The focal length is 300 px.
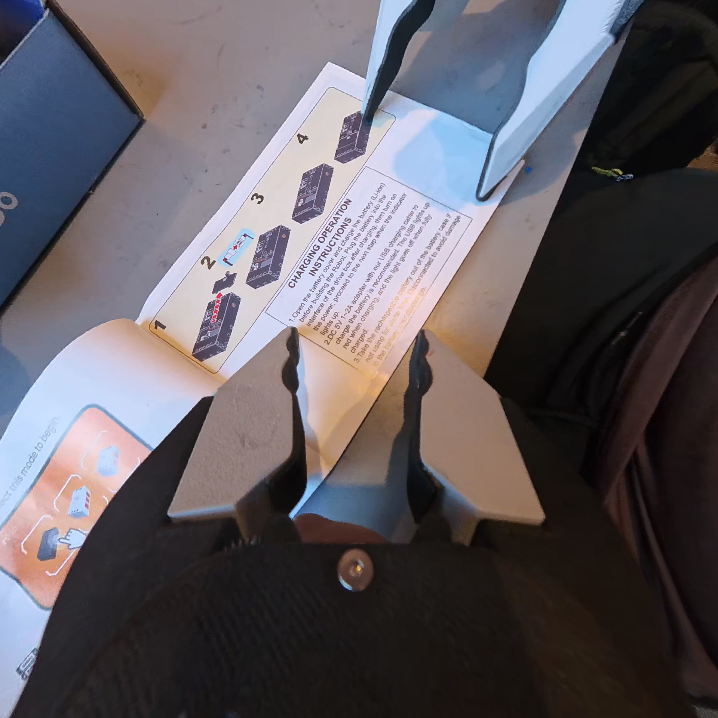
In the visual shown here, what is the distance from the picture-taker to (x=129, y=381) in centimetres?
13.3

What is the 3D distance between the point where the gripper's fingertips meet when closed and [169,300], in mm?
105

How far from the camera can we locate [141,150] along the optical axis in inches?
7.39

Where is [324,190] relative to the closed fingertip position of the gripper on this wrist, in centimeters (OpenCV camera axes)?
(-2.0, -8.1, 1.9)

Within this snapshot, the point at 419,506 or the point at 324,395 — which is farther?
the point at 324,395

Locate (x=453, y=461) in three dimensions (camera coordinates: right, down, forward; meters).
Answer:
(0.023, 0.025, 0.072)

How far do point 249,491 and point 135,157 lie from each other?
0.228 m

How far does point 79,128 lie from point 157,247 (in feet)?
0.233

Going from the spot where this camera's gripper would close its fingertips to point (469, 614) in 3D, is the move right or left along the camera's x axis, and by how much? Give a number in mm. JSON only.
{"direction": "right", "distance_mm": 17}

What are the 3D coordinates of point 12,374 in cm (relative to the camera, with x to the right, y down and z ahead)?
(-19.2, 0.8, 16.7)

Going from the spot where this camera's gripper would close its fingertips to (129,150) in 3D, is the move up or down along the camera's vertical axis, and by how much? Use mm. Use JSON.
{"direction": "up", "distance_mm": 115}

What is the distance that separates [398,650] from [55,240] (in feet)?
0.846

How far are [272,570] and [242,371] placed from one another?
2.60 inches

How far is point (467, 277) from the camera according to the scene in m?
0.157

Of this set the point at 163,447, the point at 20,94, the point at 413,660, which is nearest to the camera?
the point at 413,660

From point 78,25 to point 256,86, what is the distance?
14.7cm

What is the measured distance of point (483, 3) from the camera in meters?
0.188

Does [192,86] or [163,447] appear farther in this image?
[192,86]

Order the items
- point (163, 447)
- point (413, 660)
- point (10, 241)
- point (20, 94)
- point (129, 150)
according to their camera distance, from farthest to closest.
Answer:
point (129, 150), point (10, 241), point (20, 94), point (163, 447), point (413, 660)

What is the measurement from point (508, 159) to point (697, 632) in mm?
289

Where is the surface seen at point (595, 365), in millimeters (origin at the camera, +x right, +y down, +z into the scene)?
(169, 5, 216)

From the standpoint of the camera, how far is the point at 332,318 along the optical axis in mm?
156

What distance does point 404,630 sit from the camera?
0.142ft

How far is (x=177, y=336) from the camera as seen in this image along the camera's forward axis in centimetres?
16.1

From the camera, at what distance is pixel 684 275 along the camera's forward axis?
0.711ft

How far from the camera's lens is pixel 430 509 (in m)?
0.072
